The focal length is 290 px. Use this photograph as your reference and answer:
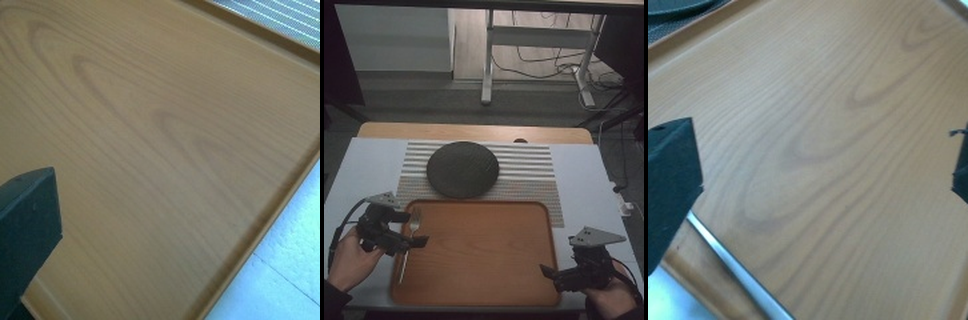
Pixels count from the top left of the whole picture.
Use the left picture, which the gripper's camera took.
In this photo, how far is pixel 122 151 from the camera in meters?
0.209

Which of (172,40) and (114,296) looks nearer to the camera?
(114,296)

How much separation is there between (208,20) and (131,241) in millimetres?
211

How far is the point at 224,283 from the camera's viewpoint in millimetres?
152

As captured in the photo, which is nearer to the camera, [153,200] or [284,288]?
[284,288]

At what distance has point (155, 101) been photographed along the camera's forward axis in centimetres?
22.8

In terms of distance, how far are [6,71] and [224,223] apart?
0.228 meters

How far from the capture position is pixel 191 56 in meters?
0.248

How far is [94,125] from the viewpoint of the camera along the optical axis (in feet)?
0.731

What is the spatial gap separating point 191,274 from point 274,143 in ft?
0.345

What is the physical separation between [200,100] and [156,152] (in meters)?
0.057

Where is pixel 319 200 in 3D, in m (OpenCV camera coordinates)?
(0.102, 0.026, 0.180)

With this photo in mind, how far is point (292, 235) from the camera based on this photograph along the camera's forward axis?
0.564 feet

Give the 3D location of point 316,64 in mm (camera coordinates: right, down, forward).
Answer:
(127, -77, 227)

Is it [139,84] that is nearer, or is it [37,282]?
[37,282]

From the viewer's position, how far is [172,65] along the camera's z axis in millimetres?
245

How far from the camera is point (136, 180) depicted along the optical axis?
19.7 centimetres
